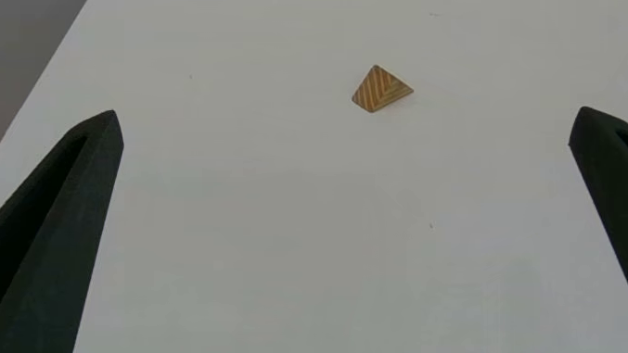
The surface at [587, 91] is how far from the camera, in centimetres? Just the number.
47.8

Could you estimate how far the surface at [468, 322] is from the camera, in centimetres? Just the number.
32.8

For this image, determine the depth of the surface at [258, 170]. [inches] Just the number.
16.7

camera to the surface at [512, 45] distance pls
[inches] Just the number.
21.0

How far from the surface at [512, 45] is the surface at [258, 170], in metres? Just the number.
0.268

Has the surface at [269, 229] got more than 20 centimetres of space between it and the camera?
yes

